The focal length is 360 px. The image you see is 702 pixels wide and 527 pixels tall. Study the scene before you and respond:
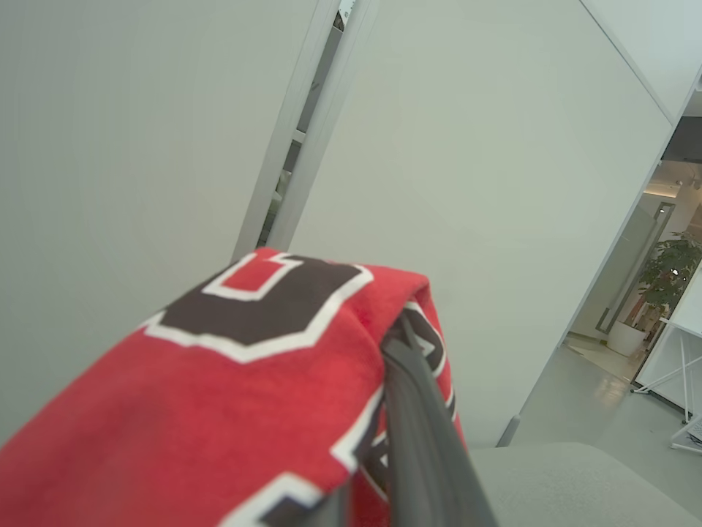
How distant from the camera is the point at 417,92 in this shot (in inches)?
24.25

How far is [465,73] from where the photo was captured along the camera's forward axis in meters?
0.643

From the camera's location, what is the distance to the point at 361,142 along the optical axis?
0.608 meters

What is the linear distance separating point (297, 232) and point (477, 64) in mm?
449

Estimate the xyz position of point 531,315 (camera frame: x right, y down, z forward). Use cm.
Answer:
(52.3, 15.3, 102.8)

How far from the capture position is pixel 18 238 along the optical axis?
463 millimetres

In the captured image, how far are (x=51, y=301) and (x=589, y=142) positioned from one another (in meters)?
1.140

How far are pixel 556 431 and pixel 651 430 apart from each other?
3.836 feet

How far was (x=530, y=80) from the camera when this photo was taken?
718 millimetres

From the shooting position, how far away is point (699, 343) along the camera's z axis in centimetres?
290.2

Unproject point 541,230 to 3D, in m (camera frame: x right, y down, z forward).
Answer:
(0.488, -0.085, 0.908)

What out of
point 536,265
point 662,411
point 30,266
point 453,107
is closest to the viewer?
point 30,266

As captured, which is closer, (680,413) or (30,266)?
(30,266)

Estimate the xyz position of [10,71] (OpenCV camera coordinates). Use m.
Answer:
(-0.393, -0.222, 0.396)

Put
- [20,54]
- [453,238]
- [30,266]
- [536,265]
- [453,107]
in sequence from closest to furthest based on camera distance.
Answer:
1. [20,54]
2. [30,266]
3. [453,107]
4. [453,238]
5. [536,265]

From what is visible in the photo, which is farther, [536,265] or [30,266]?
[536,265]

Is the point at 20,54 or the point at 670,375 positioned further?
the point at 670,375

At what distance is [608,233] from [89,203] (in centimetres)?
126.4

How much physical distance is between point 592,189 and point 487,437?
2.721 ft

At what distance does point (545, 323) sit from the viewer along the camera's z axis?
1.079 m

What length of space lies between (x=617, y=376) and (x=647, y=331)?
2.590ft

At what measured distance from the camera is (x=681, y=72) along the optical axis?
3.033 feet

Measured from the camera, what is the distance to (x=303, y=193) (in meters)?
0.609
